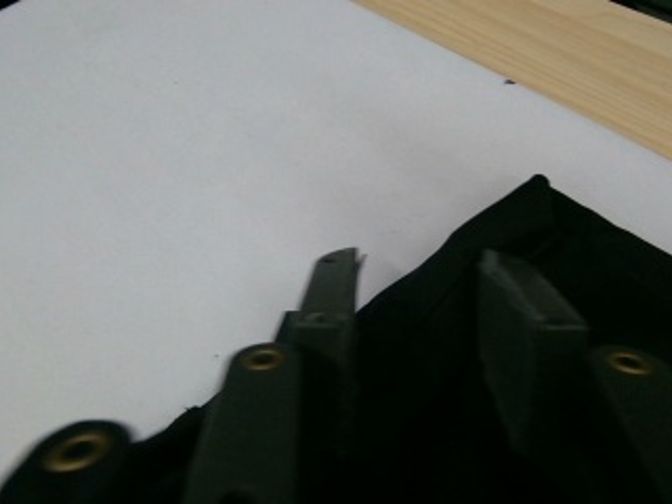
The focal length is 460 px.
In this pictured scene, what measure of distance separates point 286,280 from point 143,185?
62mm

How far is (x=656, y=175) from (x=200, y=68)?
16.2 cm

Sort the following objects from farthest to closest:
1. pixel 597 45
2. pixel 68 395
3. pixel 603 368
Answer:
1. pixel 597 45
2. pixel 68 395
3. pixel 603 368

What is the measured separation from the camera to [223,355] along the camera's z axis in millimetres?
116

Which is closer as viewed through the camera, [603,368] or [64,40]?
[603,368]

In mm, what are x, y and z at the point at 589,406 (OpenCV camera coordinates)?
(34, 20, 58)

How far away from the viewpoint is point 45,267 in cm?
14.0

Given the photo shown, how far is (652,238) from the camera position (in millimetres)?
114

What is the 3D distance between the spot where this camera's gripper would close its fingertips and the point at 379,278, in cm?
1.2

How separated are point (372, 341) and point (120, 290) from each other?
80 millimetres

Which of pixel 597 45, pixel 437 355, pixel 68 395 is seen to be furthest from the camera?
pixel 597 45

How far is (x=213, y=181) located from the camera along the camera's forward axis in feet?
0.484

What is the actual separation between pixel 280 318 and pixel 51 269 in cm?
7.3

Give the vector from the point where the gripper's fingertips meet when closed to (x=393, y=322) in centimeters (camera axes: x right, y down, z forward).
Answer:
(-0.7, 0.7, -2.3)

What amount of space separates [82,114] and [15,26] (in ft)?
0.256

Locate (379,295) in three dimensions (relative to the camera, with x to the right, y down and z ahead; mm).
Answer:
(9, 9, 94)

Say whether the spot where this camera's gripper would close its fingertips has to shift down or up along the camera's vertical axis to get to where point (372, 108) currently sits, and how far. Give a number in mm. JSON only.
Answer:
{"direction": "up", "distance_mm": 55}

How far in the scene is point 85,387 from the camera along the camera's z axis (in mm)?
118

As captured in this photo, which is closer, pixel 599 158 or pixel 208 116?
pixel 599 158

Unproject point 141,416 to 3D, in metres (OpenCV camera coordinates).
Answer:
(-0.046, 0.039, 0.112)

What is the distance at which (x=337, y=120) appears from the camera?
0.505ft

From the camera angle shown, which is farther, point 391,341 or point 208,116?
point 208,116

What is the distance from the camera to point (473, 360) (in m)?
0.085

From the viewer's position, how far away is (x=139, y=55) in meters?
0.188

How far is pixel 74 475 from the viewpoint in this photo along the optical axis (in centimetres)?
5.0

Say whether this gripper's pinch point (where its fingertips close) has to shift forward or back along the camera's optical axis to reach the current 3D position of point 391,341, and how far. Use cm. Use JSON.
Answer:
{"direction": "back", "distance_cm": 2.5}

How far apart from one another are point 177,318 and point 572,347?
0.320ft
